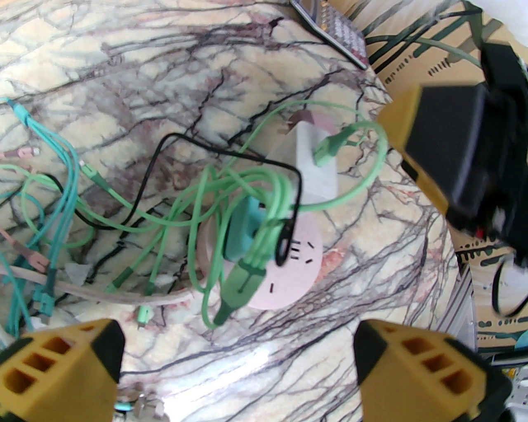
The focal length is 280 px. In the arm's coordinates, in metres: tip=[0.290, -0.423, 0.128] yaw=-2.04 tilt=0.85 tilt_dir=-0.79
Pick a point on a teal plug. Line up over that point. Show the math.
Teal plug: at (241, 230)
Where the gripper would land: (176, 309)
Error right in the image: about 0.026 m
Error up in the image: about 0.049 m
Image right, in the arm's axes = (cos(yaw), sin(yaw)) = (cos(-2.04), sin(-2.04)) = (-0.452, -0.892)
Image up, in the arm's axes = (-sin(yaw), cos(yaw)) = (0.892, -0.452)
Move = error right * image right + error up * image up = 0.026 * (-0.452, -0.892) + 0.049 * (0.892, -0.452) = (0.032, -0.045) m
Goal = tip + move = (0.290, -0.423) + (0.032, -0.045) = (0.322, -0.468) m
Length of the move = sqrt(0.032^2 + (-0.045)^2) = 0.055 m
Lined up before the move (within 0.02 m)? 0.055 >= 0.02, so no
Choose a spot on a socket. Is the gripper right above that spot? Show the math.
Socket: at (297, 272)
Where the gripper would land: (176, 309)
Error right in the image: about 0.091 m
Error up in the image: about 0.029 m
Image right, in the arm's axes = (cos(yaw), sin(yaw)) = (cos(-2.04), sin(-2.04)) = (-0.452, -0.892)
Image up, in the arm's axes = (-sin(yaw), cos(yaw)) = (0.892, -0.452)
Move = error right * image right + error up * image up = 0.091 * (-0.452, -0.892) + 0.029 * (0.892, -0.452) = (-0.015, -0.094) m
Goal = tip + move = (0.290, -0.423) + (-0.015, -0.094) = (0.275, -0.517) m
Length of the move = sqrt((-0.015)^2 + (-0.094)^2) = 0.095 m
Lined up (within 0.02 m)? 0.095 >= 0.02, so no
